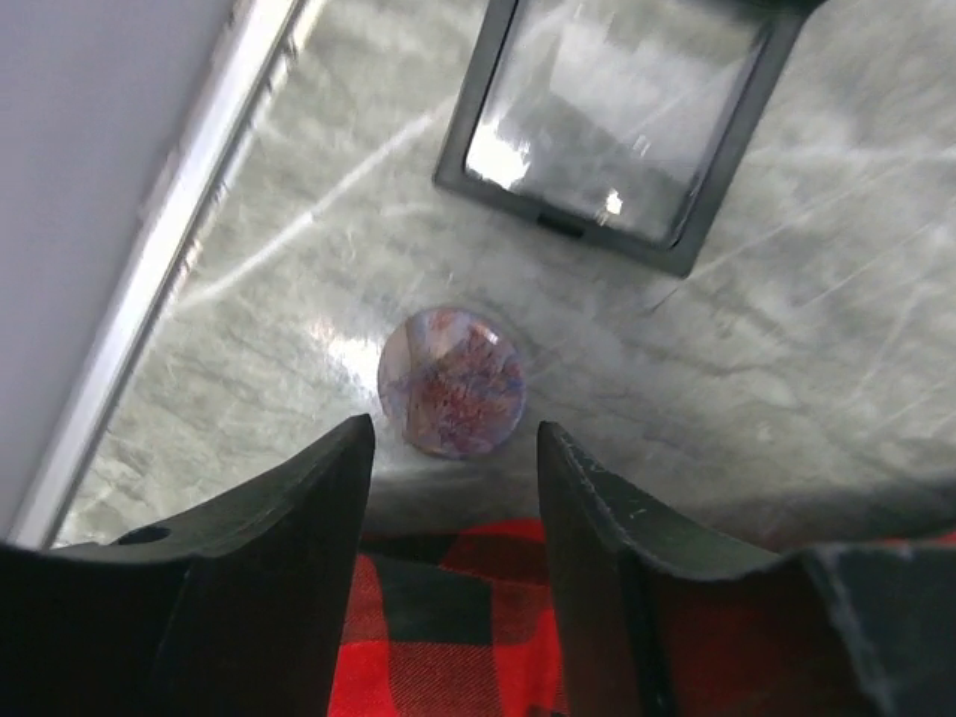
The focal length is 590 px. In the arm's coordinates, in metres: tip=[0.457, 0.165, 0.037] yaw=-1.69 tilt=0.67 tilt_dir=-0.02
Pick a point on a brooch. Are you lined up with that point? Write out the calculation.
Brooch: pixel (451, 381)
Where the gripper would land if it went straight down: (460, 411)
Gap right in the picture ≈ -0.003 m
Gap up in the picture ≈ 0.008 m
Picture right, in the arm's axes = (cos(yaw), sin(yaw)) = (cos(-1.69), sin(-1.69)) = (-0.119, -0.993)
Picture up, in the arm's axes = (-sin(yaw), cos(yaw)) = (0.993, -0.119)
Move = gap right · picture right + gap up · picture up = -0.003 · (-0.119, -0.993) + 0.008 · (0.993, -0.119) = (0.008, 0.002) m
Goal = tip + move = (0.457, 0.165) + (0.008, 0.002) = (0.465, 0.167) m
Distance to move = √(0.008² + 0.002²) = 0.008 m
Lined up (within 0.02 m)? 0.008 < 0.02, so yes
